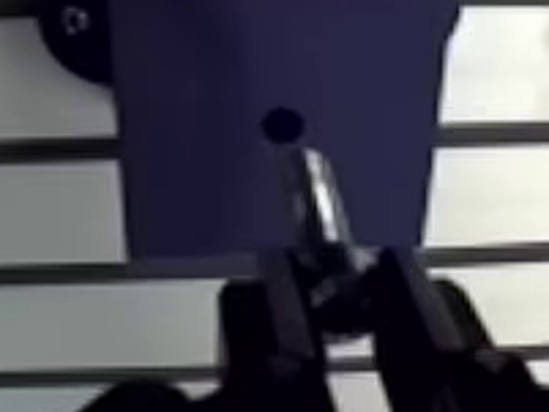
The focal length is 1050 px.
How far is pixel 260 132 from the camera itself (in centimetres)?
23.8

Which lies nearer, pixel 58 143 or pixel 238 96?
pixel 238 96

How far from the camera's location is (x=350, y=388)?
0.396 m

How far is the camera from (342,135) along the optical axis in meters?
0.241

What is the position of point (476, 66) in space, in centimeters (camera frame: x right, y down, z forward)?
(6.2, -4.2, 31.4)

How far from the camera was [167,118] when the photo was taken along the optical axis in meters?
0.233

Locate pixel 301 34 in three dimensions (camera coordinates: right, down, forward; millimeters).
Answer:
(6, -37, 224)

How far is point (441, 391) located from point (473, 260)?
230 millimetres

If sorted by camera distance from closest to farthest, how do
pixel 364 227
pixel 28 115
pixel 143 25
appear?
pixel 143 25 → pixel 364 227 → pixel 28 115

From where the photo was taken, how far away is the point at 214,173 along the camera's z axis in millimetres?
243

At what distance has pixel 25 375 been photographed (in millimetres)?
379

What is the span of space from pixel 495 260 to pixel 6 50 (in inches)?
7.18

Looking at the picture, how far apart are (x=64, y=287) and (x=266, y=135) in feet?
0.455

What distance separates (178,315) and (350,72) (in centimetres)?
15.6

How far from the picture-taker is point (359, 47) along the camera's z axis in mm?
228

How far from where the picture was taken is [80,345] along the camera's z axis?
1.203 ft

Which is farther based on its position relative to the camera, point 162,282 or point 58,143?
point 162,282
